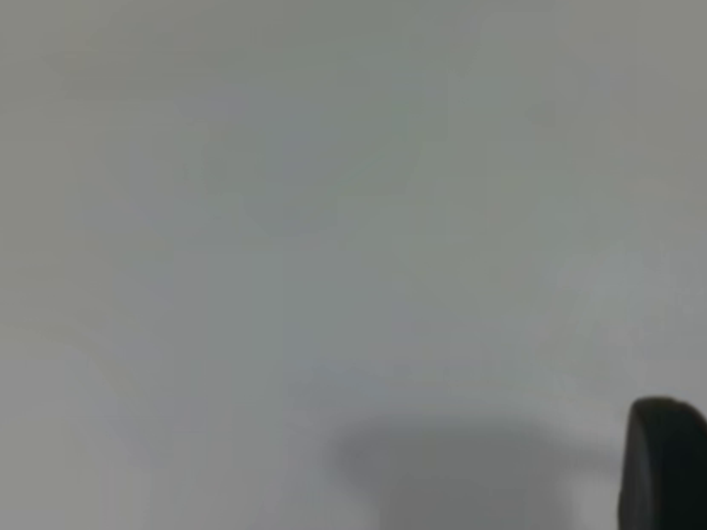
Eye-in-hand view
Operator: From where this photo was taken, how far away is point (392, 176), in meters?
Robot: 0.523 m
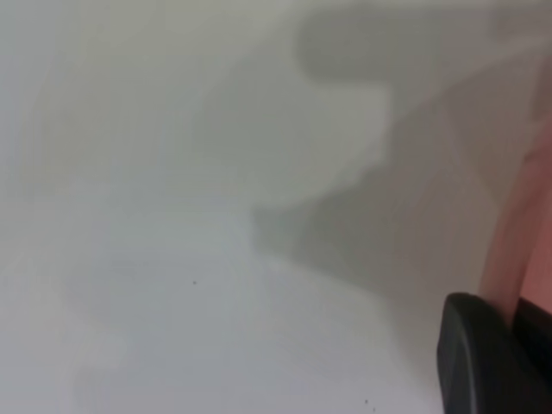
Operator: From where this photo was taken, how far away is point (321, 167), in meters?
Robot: 0.226 m
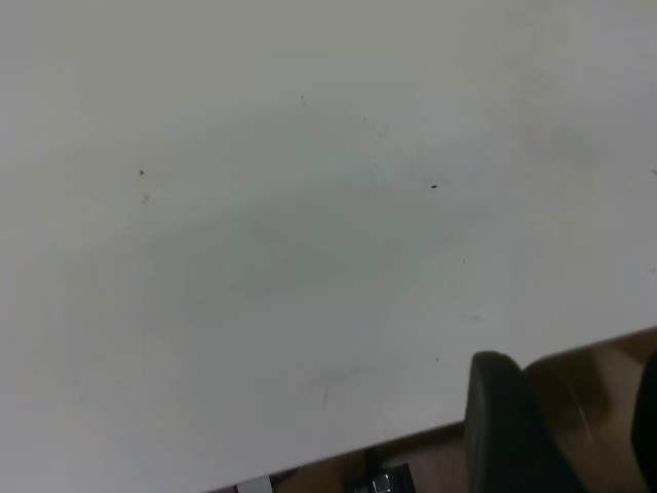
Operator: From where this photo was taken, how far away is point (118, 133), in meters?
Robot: 0.475 m
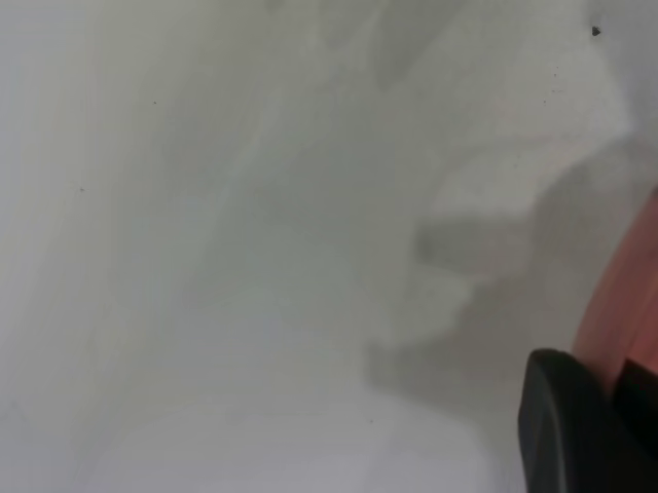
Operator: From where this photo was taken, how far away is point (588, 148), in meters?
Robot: 0.322 m
